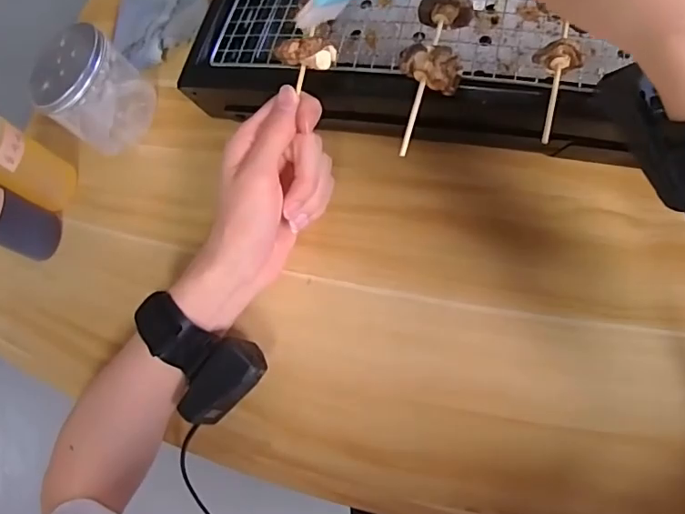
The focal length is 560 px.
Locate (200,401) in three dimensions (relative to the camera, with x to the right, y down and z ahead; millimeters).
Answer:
(-100, 98, 367)

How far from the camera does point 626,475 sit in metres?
0.29

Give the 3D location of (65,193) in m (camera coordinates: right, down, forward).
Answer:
(-0.279, -0.054, 0.505)

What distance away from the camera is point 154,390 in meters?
0.36

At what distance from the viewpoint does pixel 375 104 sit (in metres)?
0.37

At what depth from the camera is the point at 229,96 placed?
434 millimetres

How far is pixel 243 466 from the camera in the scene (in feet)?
1.24

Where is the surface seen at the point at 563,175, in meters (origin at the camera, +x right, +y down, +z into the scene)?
(0.148, -0.054, 0.353)

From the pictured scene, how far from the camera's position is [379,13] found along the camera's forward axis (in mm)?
427

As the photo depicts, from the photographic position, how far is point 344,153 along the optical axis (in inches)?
16.23

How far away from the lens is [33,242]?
1.669 ft

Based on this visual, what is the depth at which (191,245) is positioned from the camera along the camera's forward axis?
0.44m
